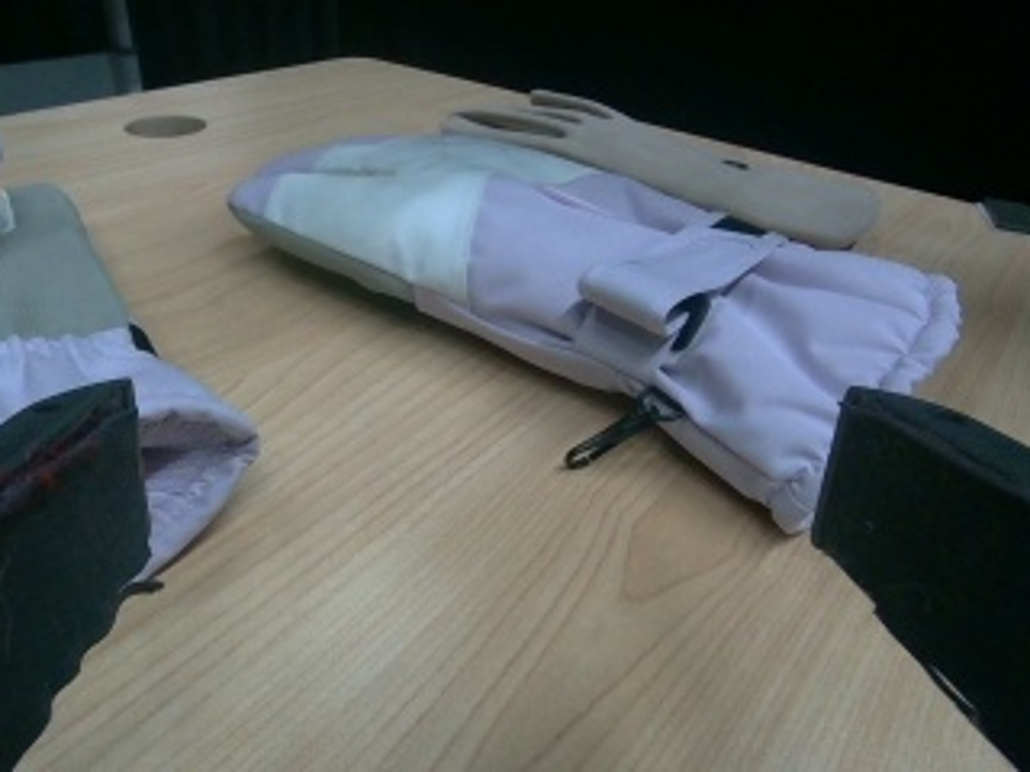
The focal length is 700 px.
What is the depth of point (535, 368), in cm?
23.4
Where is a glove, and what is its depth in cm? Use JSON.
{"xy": [819, 210], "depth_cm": 33.1}
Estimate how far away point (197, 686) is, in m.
0.137
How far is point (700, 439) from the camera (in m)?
0.186
